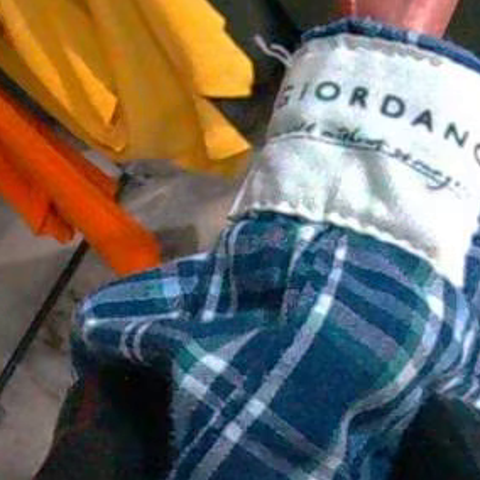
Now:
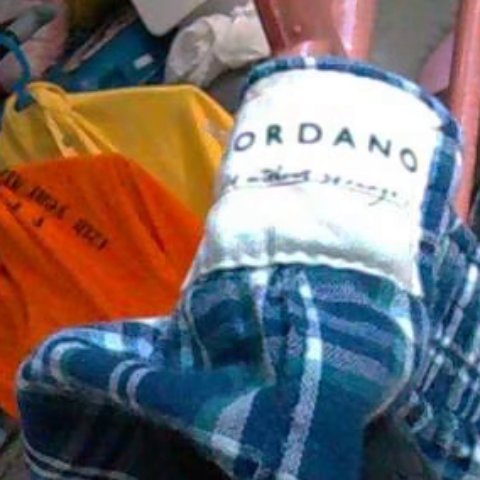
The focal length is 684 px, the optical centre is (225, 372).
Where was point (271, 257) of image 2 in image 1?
moved
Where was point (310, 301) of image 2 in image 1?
moved
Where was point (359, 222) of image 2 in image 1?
moved
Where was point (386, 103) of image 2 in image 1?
moved
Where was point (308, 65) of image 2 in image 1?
moved
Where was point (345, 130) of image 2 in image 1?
moved
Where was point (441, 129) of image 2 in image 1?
on the gripper
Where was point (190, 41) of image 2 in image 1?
out of view
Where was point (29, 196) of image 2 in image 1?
out of view
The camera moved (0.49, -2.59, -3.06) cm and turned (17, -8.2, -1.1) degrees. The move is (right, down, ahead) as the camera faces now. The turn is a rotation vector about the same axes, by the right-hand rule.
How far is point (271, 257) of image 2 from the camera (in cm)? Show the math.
In image 1: it moved, so can't triangulate
Depth by eye ~ 7.2 cm
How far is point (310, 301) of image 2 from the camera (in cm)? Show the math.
In image 1: it moved, so can't triangulate
Depth by eye ~ 6.7 cm
